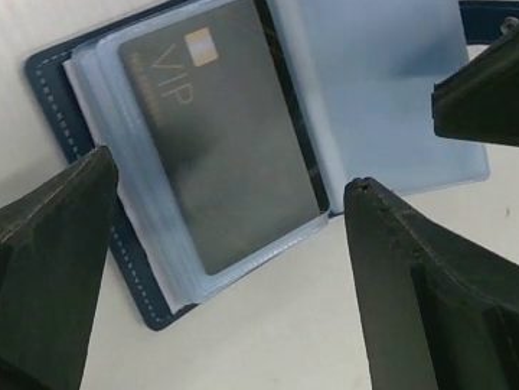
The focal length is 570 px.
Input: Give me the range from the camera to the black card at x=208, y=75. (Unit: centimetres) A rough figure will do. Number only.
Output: 19
